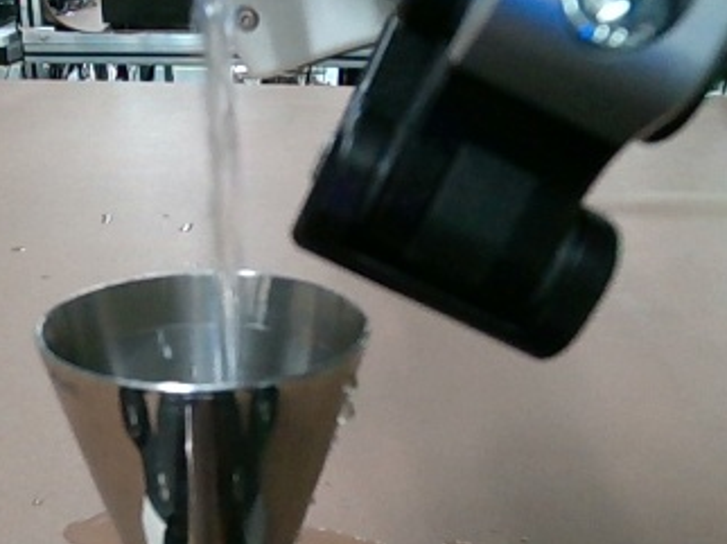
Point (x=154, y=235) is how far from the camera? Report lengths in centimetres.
around 64.2 centimetres
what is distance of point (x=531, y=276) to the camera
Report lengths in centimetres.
around 13.5 centimetres
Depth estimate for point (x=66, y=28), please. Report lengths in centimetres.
around 175.0 centimetres
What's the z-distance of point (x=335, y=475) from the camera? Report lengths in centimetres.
around 37.2 centimetres
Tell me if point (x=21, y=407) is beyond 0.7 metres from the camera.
no
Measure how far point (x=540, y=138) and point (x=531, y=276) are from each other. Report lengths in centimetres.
around 2.1 centimetres
